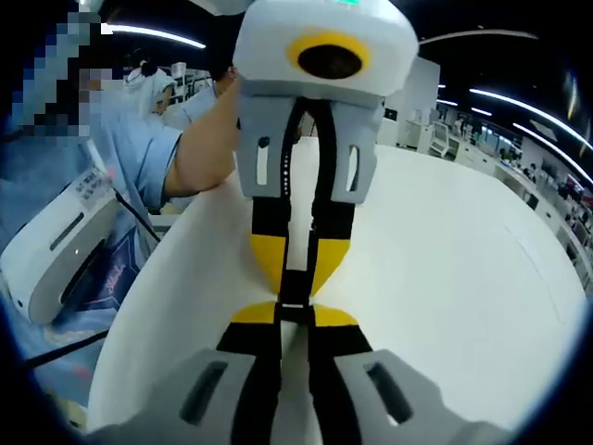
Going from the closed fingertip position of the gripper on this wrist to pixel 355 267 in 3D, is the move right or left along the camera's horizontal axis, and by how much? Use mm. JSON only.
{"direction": "right", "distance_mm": 41}

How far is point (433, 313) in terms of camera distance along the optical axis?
0.118 meters

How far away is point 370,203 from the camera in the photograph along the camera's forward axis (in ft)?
0.840

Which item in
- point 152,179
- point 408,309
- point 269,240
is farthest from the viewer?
point 152,179

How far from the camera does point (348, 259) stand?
17.2cm

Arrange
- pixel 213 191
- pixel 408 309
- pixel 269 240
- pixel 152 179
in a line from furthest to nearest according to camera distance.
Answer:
pixel 213 191 → pixel 152 179 → pixel 408 309 → pixel 269 240

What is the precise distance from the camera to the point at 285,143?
8.7cm

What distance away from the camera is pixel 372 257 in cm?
17.4

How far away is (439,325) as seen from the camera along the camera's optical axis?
4.29 inches

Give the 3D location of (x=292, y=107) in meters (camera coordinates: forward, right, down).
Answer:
(0.077, -0.002, -0.051)

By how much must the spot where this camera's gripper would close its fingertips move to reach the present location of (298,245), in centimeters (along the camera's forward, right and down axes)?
(5.4, -0.9, -3.2)

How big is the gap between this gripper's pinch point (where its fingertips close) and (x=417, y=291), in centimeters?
9.5

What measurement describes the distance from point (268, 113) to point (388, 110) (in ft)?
16.326

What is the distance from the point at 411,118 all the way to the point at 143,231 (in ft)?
16.340

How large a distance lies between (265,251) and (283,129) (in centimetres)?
6.1

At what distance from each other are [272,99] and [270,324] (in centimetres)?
10.1

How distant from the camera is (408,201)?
268mm

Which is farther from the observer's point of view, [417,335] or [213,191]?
[213,191]

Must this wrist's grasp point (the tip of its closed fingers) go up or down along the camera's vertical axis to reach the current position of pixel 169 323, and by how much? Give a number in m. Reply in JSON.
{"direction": "down", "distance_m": 0.020}

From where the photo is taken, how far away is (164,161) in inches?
7.90

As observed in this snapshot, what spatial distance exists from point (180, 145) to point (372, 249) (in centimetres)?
25.8

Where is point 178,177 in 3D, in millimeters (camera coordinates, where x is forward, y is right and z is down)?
(221, -156, -57)

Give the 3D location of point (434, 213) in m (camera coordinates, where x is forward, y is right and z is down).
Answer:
(0.244, 0.211, -0.010)

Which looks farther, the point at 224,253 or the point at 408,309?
the point at 224,253

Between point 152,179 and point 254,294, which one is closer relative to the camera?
point 254,294

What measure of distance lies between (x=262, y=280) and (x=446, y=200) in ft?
1.141

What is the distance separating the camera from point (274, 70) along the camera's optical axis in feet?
0.177
